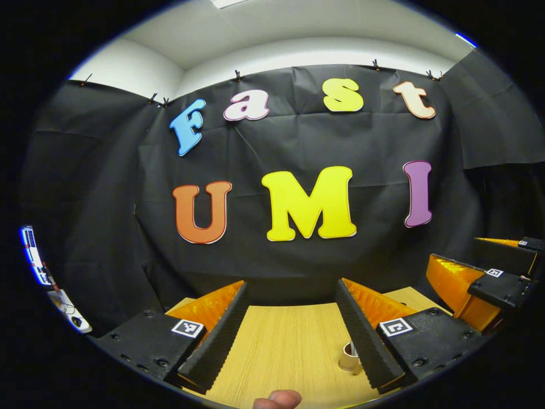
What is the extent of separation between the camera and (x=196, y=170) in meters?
0.43

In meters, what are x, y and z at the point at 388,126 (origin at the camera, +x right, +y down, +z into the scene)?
(0.275, -0.222, 0.342)

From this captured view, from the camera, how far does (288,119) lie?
39.1cm

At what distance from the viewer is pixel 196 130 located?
456mm

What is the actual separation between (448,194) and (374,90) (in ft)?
1.30

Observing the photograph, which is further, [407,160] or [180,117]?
[180,117]

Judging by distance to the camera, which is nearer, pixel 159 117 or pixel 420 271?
pixel 420 271

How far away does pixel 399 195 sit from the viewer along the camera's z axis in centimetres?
32.7

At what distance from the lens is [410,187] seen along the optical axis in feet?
1.06

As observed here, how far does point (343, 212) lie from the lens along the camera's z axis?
1.147ft

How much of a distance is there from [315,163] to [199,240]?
0.34m

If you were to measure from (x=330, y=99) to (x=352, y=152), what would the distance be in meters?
0.18

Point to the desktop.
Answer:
(286,352)

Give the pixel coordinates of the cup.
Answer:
(349, 358)

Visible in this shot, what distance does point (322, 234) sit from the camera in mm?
354

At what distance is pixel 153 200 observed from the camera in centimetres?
44.6

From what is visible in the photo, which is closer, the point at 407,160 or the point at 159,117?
the point at 407,160

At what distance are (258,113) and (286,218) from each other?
30.7 cm

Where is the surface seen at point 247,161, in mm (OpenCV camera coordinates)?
(-60, -114, 408)
